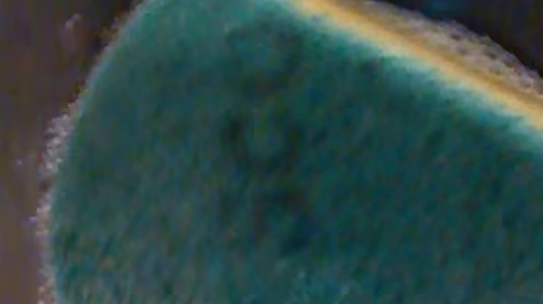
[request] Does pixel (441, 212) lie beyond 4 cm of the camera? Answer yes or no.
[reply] Yes
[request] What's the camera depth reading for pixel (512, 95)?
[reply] About 8.3 cm
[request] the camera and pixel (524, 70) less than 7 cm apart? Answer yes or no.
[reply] No
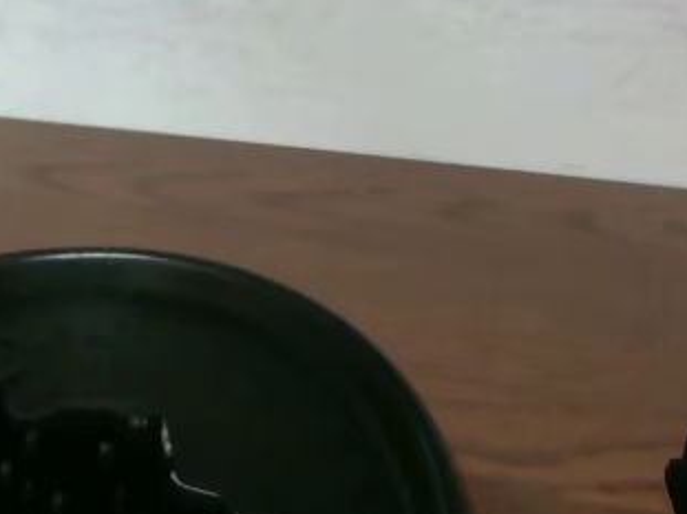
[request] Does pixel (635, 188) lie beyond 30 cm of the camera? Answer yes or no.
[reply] Yes
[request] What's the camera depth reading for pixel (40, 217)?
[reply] About 49.7 cm
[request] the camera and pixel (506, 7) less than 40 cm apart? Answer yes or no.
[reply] No
